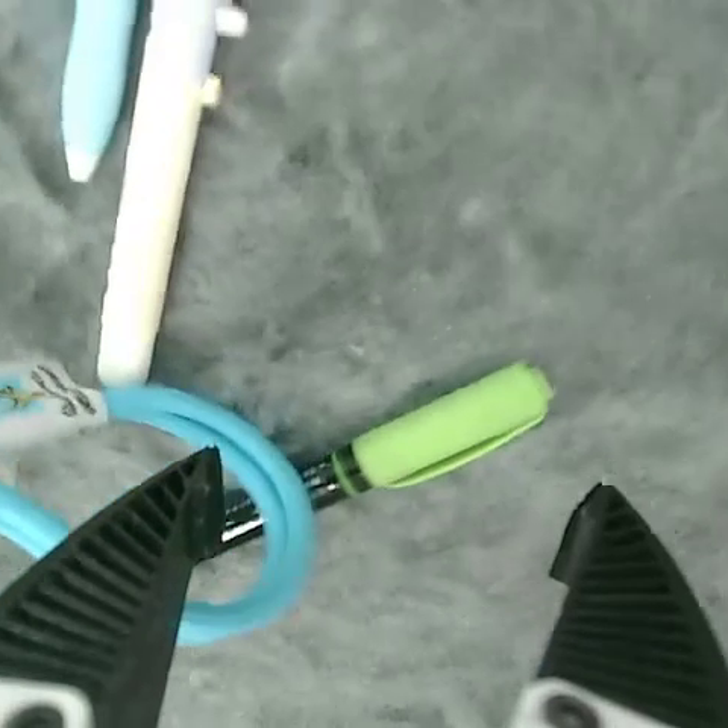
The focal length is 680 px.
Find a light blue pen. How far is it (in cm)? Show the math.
Location: (99, 78)
Opposite edges: (63, 84), (123, 93)
Size in pixels = sqrt((123 - 63)^2 + (93 - 84)^2) = 61 px
Physical size: about 1.2 cm
Distance = focal length * physical size / size in pixels = 680 * 1.2 / 61 = 13.4 cm
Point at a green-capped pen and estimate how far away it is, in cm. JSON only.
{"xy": [445, 433], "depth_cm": 14.4}
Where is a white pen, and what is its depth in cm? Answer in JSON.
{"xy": [158, 199], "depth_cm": 13.7}
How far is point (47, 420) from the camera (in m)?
0.148
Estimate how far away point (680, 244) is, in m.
0.134
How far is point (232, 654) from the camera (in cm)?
17.6
